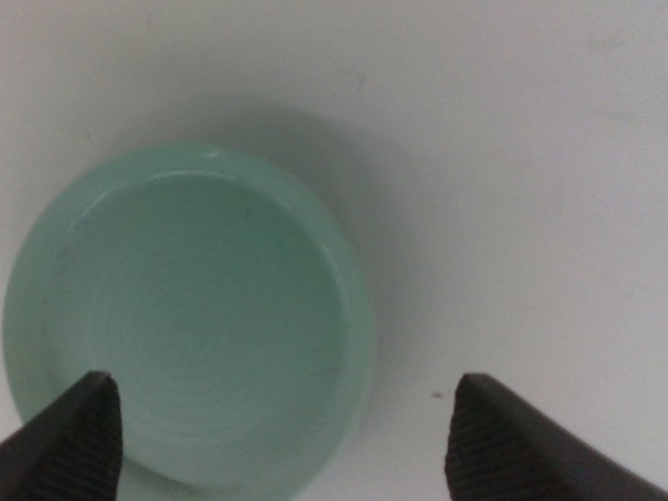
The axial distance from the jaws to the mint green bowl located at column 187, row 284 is 176 mm.
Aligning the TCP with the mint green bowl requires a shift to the left.
